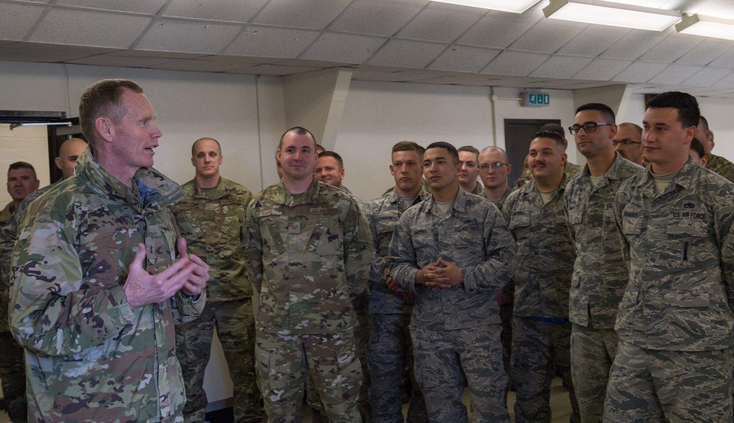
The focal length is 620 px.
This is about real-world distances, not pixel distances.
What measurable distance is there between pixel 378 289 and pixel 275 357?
0.90 metres

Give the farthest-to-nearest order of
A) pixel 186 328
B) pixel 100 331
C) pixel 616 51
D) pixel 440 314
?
pixel 616 51
pixel 186 328
pixel 440 314
pixel 100 331

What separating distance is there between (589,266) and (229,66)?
303 cm

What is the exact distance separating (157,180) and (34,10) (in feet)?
6.02

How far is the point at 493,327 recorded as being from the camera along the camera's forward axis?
3.46 meters

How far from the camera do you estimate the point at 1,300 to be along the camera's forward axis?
4.30m

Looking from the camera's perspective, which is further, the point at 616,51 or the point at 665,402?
the point at 616,51

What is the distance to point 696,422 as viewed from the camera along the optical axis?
8.38ft

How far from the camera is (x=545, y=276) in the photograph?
151 inches

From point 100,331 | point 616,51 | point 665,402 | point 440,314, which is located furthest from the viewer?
point 616,51

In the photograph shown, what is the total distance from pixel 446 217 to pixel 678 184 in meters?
1.26

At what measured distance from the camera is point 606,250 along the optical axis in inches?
126

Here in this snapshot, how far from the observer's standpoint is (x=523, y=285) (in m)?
3.88

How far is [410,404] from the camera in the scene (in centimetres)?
415

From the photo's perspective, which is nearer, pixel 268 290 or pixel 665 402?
pixel 665 402

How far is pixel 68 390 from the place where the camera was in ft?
6.10

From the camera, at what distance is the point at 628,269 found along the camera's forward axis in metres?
3.11

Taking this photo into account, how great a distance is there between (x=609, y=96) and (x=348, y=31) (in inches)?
156

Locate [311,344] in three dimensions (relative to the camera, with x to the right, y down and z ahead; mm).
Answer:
(-313, 753, 3510)

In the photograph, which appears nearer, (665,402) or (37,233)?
(37,233)

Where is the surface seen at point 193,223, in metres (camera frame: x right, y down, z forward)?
(-1.23, 0.08, 4.40)

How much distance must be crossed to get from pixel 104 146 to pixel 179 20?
198 cm

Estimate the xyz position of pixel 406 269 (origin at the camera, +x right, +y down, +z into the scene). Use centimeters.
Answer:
(23, 34, 361)
